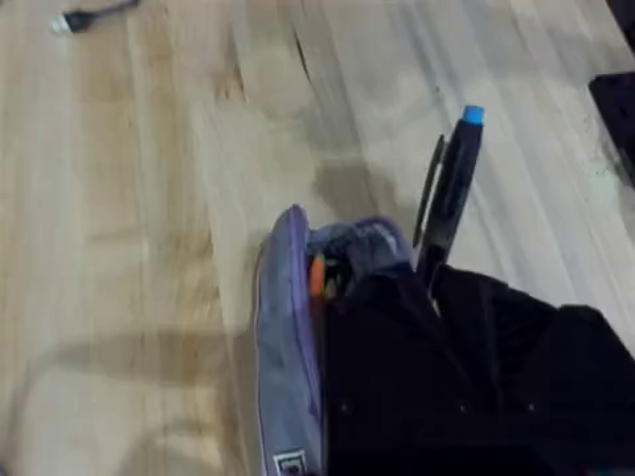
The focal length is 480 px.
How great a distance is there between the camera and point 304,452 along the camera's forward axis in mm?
263

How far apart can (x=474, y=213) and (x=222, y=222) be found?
20.9 cm

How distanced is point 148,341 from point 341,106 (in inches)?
9.98

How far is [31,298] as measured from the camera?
1.097ft

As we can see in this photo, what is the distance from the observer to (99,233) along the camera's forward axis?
358 mm

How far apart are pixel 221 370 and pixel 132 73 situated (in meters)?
0.263

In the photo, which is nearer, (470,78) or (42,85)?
(42,85)

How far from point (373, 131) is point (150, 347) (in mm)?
254

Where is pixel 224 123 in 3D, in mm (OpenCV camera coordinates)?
(-79, -97, 407)

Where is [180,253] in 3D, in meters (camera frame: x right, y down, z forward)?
(-0.103, 0.011, 0.361)

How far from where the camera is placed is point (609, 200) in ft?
1.421

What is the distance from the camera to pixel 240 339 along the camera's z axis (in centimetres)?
34.4

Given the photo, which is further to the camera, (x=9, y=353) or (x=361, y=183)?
(x=361, y=183)

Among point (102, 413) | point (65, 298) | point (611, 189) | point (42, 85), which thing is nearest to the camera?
point (102, 413)

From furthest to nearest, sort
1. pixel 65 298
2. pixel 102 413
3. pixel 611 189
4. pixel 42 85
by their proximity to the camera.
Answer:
pixel 611 189 > pixel 42 85 > pixel 65 298 > pixel 102 413

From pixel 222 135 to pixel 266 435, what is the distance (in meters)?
0.240

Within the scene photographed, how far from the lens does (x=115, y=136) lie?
389 millimetres

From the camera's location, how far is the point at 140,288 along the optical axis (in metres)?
0.347

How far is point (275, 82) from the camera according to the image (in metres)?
0.429

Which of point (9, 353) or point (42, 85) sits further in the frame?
point (42, 85)

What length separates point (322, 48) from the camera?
0.450 m

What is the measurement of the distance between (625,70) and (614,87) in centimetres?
4.1

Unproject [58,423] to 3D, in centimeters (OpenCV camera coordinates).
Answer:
(-16.7, 12.0, 30.9)
